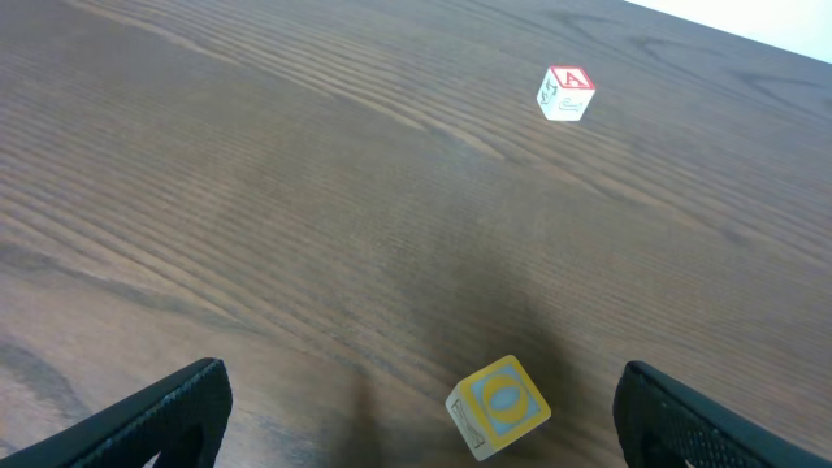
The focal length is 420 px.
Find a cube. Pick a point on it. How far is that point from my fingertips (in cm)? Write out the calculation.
Where the fingertips would meet: at (415, 384), depth ≈ 9.5 cm
Cube: at (495, 403), depth ≈ 17.0 cm
Forward = object depth - fingertip depth = 17.0 - 9.5 = 7.5 cm
Right of the fingertips ≈ 3.2 cm
Down from the fingertips ≈ 3.5 cm
Total distance = √(forward² + right² + down²) = √(7.5² + 3.2² + 3.5²) = 8.9 cm
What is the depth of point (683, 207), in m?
0.302
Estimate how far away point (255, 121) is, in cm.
29.2
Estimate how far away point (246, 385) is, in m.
0.191
